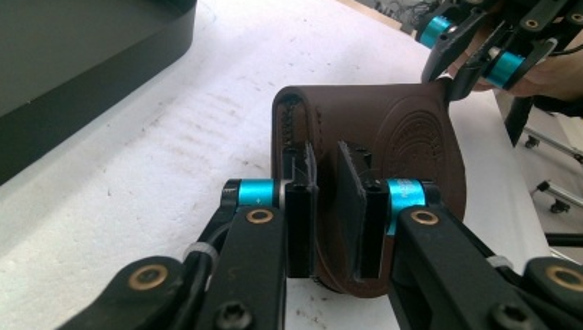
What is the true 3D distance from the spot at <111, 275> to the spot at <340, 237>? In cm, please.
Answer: I'd say 8.6 cm.
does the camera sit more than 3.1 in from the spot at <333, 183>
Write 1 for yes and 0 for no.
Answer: 1
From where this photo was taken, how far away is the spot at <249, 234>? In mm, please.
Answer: I'd say 66 mm.
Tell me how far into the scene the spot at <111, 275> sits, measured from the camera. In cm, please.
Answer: Approximately 11.6 cm.
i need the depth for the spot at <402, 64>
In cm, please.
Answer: Approximately 35.1 cm.
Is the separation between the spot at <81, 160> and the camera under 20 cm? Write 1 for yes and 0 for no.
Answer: 1
